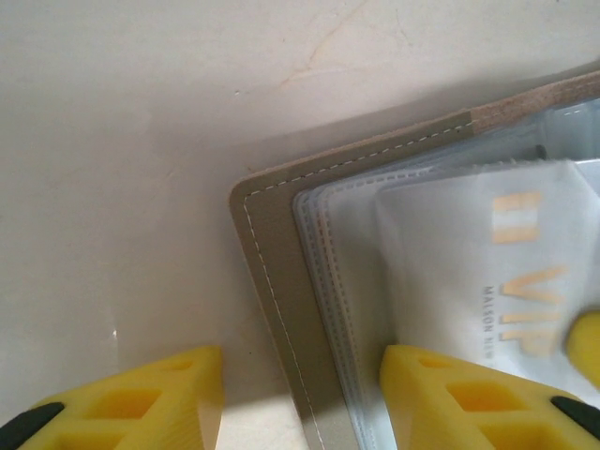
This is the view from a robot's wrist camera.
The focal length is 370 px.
**Question:** Based on this photo, what's the distance between the point at column 142, row 115 and the point at column 35, row 354?
A) 8 cm
B) 4 cm
C) 6 cm
D) 12 cm
**Answer:** C) 6 cm

**Question:** Work out how far the point at column 267, row 142 is from the camera's viewpoint.
A) 14 cm
B) 8 cm
**Answer:** B) 8 cm

**Question:** If I'm looking through this camera, how far away is the point at column 531, row 142?
A) 8 cm
B) 14 cm
C) 5 cm
**Answer:** A) 8 cm

